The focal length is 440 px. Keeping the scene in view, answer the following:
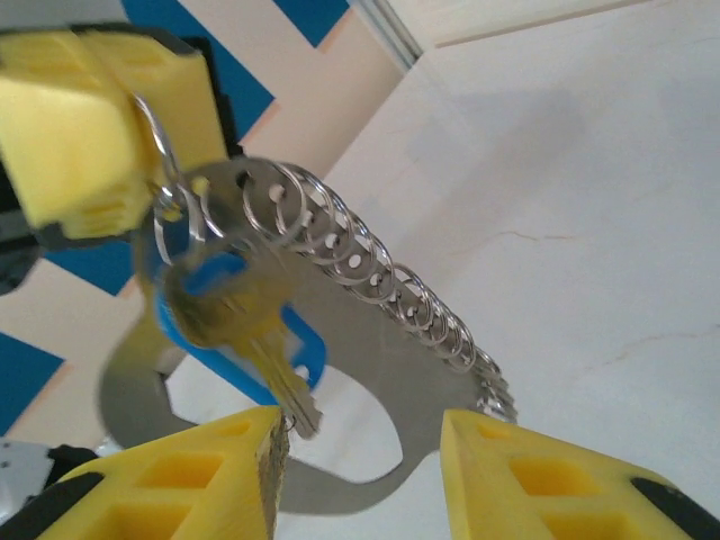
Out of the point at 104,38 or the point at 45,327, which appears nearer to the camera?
the point at 104,38

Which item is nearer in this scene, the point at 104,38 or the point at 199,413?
the point at 104,38

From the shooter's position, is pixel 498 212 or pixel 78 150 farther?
pixel 498 212

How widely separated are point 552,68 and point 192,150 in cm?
50.2

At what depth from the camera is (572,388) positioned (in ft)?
0.932

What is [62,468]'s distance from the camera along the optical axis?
0.422 m

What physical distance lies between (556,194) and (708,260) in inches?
5.32

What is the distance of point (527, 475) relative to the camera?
0.235 ft

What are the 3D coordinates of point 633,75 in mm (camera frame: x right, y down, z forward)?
(253, -178, 400)

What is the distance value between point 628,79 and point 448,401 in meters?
0.392

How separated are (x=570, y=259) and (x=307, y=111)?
1.840 feet

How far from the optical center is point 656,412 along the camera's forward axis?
246 mm

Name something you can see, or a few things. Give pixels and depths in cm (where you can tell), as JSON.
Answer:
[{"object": "key", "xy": [242, 326], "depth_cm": 11.0}, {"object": "keyring", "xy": [397, 298]}]

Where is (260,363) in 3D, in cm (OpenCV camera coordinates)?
(-2.5, 2.4, 11.5)

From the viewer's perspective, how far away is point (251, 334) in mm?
112

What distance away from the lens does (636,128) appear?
14.37 inches

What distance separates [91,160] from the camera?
0.094 metres

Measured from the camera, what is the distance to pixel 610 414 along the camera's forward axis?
0.261m
